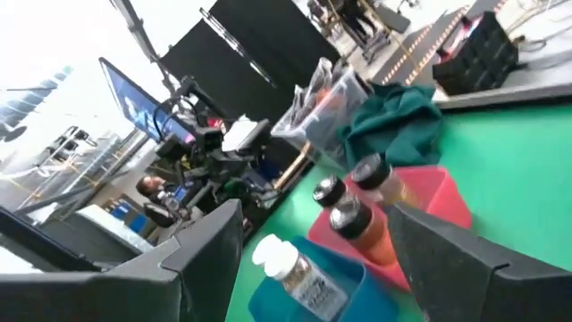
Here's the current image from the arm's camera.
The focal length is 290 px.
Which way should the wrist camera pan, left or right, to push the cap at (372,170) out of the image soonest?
left
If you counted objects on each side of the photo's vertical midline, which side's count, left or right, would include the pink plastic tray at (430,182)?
right
